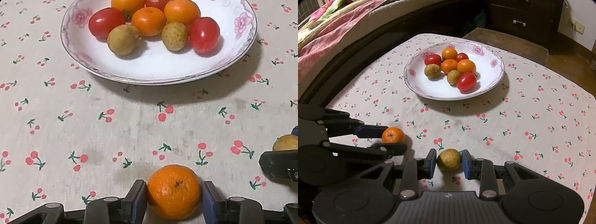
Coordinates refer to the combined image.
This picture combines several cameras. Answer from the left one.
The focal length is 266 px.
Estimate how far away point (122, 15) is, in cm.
24.0
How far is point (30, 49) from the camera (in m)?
0.254
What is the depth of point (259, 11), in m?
0.296
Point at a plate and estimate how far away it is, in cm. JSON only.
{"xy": [234, 53], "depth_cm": 21.2}
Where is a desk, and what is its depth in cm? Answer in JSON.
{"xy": [34, 106], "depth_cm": 21.3}
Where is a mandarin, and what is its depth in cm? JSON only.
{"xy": [174, 192], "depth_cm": 14.3}
